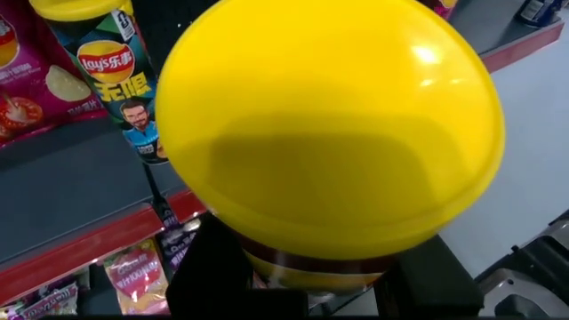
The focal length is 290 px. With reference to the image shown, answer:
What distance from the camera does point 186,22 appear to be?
1.641 ft

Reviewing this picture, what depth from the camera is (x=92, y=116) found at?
1.391 ft

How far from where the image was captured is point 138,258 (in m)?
0.679

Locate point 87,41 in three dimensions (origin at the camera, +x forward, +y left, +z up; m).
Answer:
(0.242, 0.166, 0.105)

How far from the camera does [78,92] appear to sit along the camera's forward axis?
0.396m

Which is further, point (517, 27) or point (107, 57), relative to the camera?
point (517, 27)

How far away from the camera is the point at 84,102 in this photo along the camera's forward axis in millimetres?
407

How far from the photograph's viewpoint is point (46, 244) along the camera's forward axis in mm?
323

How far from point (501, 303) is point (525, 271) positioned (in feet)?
0.276

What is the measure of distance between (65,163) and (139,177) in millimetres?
104

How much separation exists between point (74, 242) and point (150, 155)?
0.415 ft

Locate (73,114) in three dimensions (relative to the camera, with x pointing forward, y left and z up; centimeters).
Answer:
(40.9, 30.0, 7.4)

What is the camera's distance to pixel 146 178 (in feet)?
1.235

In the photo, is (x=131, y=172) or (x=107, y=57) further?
(x=131, y=172)

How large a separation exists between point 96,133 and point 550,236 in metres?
0.685

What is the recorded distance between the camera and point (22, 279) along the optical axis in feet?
1.037

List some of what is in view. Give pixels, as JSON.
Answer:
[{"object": "round yellow plastic lid", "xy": [329, 116]}]

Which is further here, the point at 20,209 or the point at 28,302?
the point at 28,302
